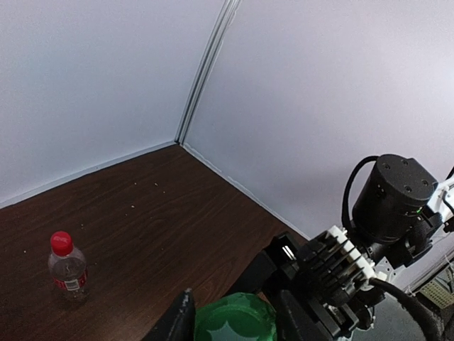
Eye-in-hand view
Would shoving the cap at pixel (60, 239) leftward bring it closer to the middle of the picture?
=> no
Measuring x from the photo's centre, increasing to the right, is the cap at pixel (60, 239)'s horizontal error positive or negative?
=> negative
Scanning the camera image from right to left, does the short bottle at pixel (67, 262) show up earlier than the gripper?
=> no
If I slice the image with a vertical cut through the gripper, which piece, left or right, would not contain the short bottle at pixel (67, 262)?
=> right
